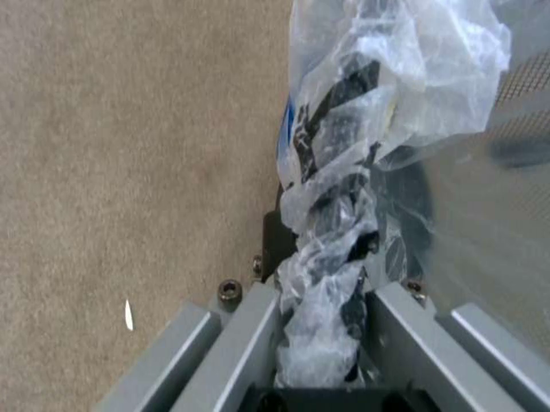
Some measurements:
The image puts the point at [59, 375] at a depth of 12.6 in.
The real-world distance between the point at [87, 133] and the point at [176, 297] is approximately 7.5 in.
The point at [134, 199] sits 13.7 in from the camera.
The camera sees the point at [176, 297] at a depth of 13.9 in.
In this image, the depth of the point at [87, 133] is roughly 13.4 in.
